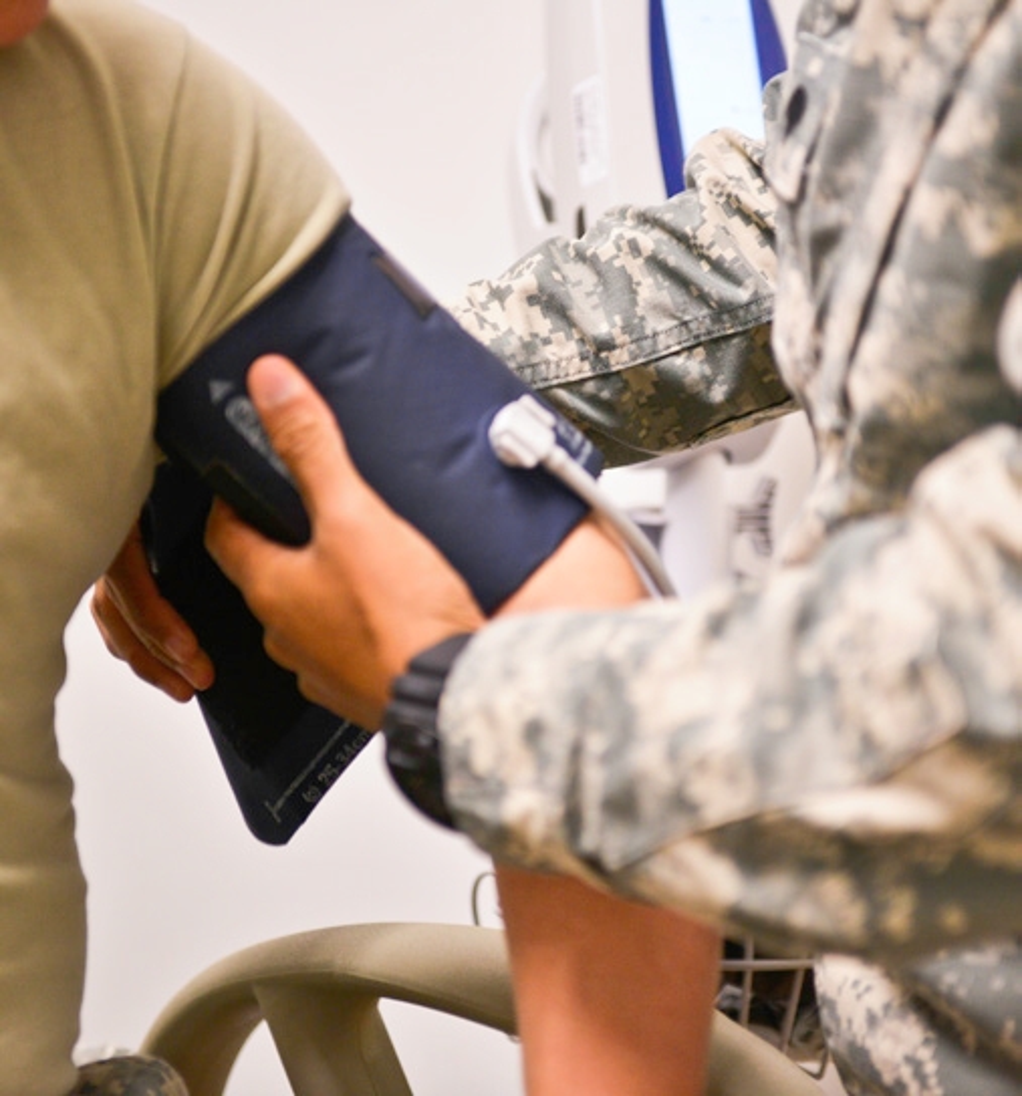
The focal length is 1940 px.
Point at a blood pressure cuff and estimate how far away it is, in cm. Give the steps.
Position in the image: (392, 446)
Edge pixels: (246, 820), (410, 283)
Size in pixels = √((410 − 246)² + (820 − 283)²) = 561 px
Actual size ≈ 24.3 cm
Depth = focal length × actual size / size in pixels = 1940 × 24.3 / 561 = 84.0 cm
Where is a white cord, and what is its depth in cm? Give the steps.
Position in the image: (541, 448)
Edge pixels: (502, 407), (674, 593)
Size in pixels = √((674 − 502)² + (593 − 407)²) = 253 px
Actual size ≈ 10.8 cm
Depth = focal length × actual size / size in pixels = 1940 × 10.8 / 253 = 82.8 cm
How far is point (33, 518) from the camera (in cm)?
80.8
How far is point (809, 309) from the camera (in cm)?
86.7
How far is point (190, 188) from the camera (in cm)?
81.5
